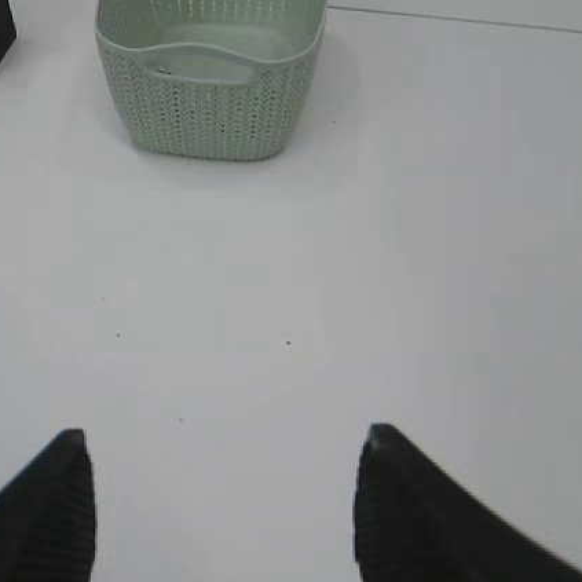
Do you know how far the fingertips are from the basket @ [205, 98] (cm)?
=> 35.9 centimetres
